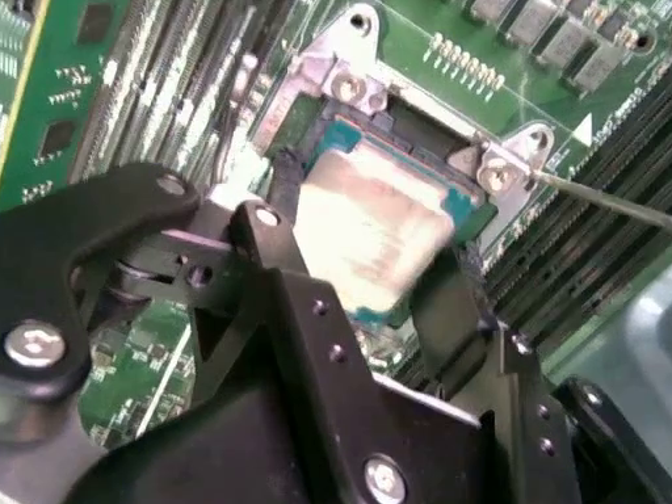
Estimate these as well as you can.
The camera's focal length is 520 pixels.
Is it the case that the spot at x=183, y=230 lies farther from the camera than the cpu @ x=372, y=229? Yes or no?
No
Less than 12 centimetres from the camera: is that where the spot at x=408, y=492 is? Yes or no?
Yes
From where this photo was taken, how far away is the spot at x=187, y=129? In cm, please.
13.7
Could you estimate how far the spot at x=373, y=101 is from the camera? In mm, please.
133
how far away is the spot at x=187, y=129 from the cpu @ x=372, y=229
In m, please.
0.056
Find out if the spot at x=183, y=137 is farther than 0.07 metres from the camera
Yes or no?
Yes
